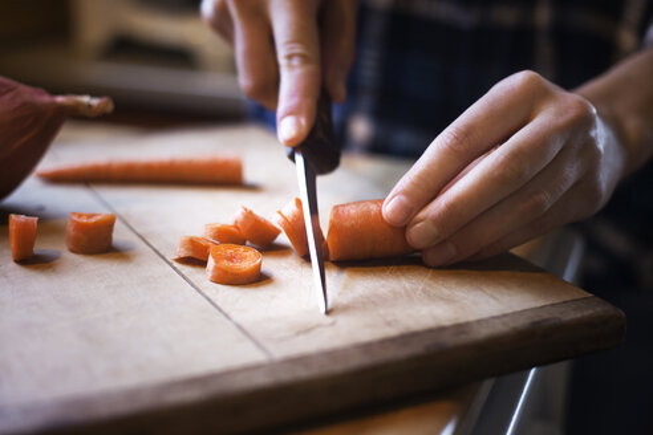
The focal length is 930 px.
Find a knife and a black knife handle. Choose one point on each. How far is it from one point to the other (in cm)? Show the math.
Knife: at (308, 170), depth ≈ 52.8 cm
Black knife handle: at (320, 141), depth ≈ 56.8 cm
Difference across the image ≈ 2.1 cm
Depth difference = 56.8 − 52.8 = 4.0 cm
Total distance = √(difference across the image² + depth difference²) = √(2.1² + 4.0²) = 4.5 cm
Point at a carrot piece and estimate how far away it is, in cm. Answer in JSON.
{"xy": [150, 171], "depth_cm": 63.3}
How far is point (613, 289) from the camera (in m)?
0.72
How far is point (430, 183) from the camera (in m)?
0.50
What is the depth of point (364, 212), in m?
0.52
